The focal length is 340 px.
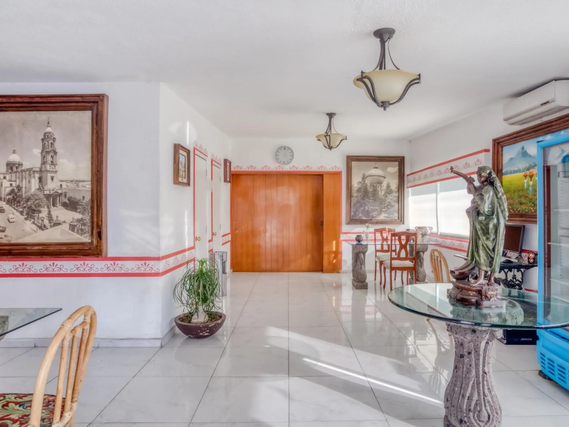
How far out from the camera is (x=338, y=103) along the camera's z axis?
4062 mm

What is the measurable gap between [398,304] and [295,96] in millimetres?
2663

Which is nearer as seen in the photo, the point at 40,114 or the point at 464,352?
the point at 464,352

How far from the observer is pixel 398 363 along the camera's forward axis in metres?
2.86

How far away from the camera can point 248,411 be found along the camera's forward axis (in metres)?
2.22

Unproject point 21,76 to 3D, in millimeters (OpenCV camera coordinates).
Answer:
(-2428, -1262, 3170)

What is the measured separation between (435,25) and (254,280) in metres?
4.83

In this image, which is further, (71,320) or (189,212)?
(189,212)

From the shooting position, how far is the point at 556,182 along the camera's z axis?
9.07 feet

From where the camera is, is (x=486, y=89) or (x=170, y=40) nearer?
(x=170, y=40)

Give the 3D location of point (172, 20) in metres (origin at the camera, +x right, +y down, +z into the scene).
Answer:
(-0.73, -1.26, 2.24)

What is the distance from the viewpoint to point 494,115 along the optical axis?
4.28 meters

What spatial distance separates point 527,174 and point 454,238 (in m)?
1.65

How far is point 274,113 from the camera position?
4598 mm

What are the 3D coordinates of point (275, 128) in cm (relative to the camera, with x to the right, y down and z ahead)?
(-15, -137, 552)

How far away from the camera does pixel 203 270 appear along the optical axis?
3459mm

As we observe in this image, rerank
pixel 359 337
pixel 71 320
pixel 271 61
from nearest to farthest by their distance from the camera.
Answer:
1. pixel 71 320
2. pixel 271 61
3. pixel 359 337

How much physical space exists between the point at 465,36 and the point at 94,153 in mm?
3301

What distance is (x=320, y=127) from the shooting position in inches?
213

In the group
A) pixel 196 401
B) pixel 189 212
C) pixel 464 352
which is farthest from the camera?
pixel 189 212

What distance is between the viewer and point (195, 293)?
3.40 m

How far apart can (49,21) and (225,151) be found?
3.96 m

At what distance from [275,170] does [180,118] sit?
295cm
